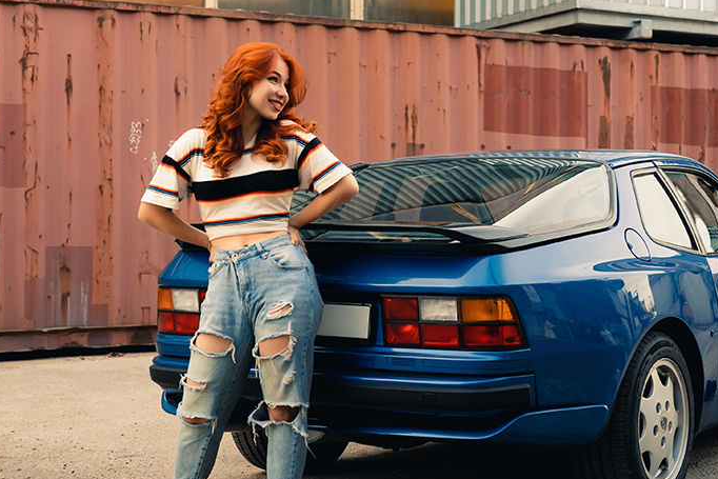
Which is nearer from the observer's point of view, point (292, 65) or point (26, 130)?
point (292, 65)

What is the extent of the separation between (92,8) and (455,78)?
3019 millimetres

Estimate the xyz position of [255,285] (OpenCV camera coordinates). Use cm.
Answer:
(-33, 15, 429)

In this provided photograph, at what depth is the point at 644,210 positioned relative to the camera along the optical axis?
5.12m

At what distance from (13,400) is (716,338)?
436 centimetres

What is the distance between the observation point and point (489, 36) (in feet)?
36.7

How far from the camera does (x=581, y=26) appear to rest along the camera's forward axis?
42.0 ft

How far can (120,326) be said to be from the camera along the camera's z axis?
9.96m

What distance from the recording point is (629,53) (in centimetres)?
1186

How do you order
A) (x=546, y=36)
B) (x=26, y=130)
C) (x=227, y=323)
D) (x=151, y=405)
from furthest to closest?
(x=546, y=36), (x=26, y=130), (x=151, y=405), (x=227, y=323)

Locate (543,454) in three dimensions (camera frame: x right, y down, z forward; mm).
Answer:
(735, 856, 5191)

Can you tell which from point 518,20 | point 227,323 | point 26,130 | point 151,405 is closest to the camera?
point 227,323

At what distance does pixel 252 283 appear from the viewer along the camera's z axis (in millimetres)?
4295

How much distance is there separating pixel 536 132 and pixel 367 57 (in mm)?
1717

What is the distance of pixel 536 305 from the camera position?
4.29m

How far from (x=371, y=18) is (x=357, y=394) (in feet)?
37.4

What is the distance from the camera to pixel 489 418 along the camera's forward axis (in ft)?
14.0

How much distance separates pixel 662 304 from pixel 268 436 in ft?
4.93

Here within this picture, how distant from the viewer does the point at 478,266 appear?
169 inches

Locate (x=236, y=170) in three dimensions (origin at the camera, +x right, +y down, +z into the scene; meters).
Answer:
(-0.40, -0.23, 4.33)

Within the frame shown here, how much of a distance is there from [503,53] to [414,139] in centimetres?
115

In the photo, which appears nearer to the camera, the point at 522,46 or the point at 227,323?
the point at 227,323

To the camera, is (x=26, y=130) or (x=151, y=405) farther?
(x=26, y=130)
